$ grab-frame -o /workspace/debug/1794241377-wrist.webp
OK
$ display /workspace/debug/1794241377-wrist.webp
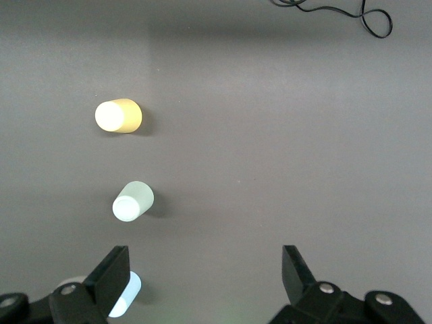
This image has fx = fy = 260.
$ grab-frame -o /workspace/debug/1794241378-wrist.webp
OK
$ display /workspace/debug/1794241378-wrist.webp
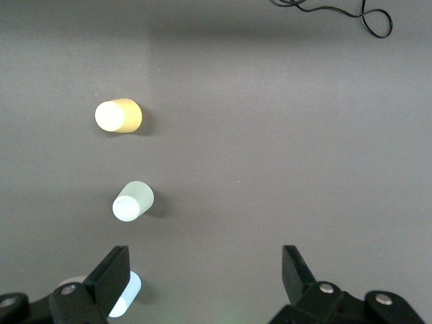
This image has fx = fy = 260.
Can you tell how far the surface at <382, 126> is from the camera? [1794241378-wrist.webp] 59.2 cm
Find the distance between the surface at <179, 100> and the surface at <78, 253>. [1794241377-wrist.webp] 45.0 cm
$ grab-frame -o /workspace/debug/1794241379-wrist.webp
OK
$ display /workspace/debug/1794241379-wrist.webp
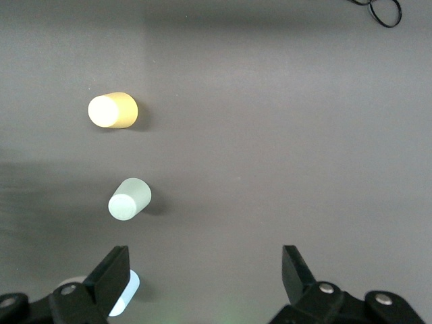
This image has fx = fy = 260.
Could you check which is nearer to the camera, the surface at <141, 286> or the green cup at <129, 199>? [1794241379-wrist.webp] the green cup at <129, 199>
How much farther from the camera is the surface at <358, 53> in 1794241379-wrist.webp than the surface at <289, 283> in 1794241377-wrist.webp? 40.2 cm
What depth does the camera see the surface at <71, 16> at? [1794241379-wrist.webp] 51.3 cm
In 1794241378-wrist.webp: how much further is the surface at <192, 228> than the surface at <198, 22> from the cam 8.7 cm
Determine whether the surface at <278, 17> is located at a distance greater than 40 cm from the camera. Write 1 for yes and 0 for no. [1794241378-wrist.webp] 1
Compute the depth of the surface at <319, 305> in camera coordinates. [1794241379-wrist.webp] 9.4 cm
